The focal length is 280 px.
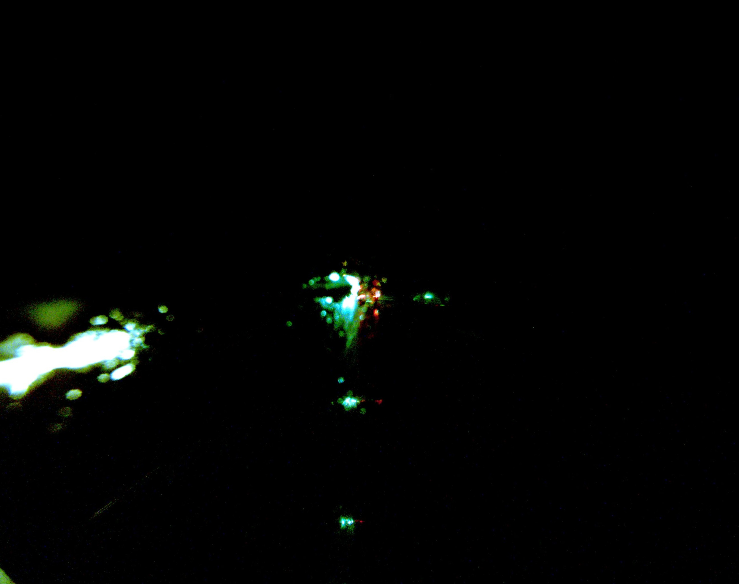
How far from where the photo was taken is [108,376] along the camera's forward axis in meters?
2.98

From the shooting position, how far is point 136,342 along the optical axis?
3.38 metres

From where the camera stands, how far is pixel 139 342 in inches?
133

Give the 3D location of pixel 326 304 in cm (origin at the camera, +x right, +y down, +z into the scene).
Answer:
(-913, 275, 5271)

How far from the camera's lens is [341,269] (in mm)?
53090

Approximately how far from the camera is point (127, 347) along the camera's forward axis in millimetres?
3320

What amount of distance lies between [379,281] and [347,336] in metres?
43.8

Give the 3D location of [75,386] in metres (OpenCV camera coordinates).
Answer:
(-3.21, 1.02, 2.97)

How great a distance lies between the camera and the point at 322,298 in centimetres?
5254

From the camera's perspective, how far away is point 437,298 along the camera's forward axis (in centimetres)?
2582

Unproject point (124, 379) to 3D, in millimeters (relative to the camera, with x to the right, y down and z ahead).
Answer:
(-2734, 954, 3017)

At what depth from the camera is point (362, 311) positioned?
2445 cm

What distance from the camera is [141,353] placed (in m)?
3.24

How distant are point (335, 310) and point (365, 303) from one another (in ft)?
95.6
